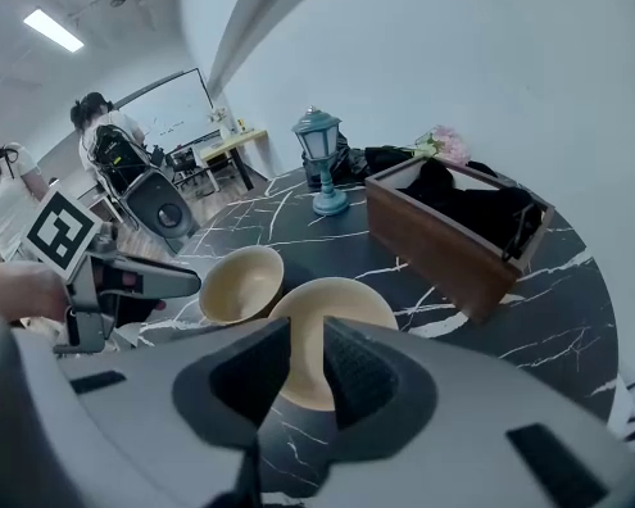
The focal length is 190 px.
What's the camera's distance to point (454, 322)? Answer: 18.6 cm
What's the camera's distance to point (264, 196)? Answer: 48.1 cm
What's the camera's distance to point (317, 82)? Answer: 62.5 cm
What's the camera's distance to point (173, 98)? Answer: 158.2 cm
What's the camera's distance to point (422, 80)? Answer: 33.9 cm
